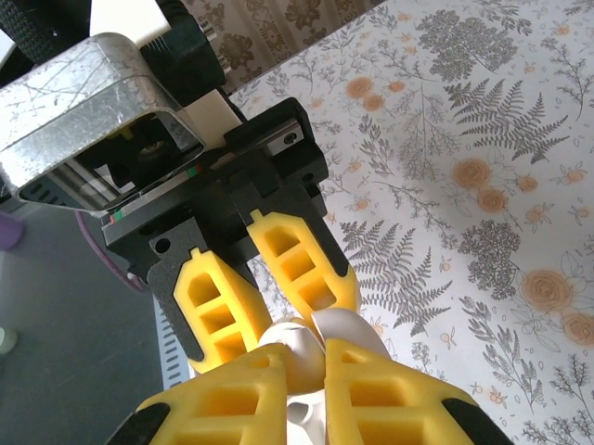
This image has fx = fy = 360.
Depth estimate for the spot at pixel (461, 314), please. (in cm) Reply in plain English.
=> The estimated depth of the spot at pixel (461, 314) from the camera is 36 cm.
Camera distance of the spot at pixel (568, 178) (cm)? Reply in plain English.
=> From the viewpoint of this photo, the spot at pixel (568, 178) is 38 cm away.
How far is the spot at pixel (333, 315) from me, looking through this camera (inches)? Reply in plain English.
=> The range from the camera to the spot at pixel (333, 315) is 4 in.
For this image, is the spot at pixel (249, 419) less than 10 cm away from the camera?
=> yep
